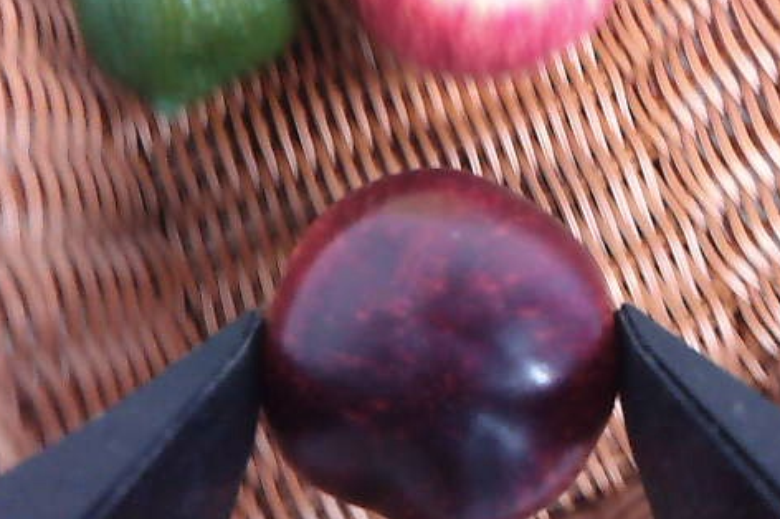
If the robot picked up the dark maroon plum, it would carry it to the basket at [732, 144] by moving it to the right in the frame.
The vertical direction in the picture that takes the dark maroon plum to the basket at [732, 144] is up.
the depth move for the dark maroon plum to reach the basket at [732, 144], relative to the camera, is farther
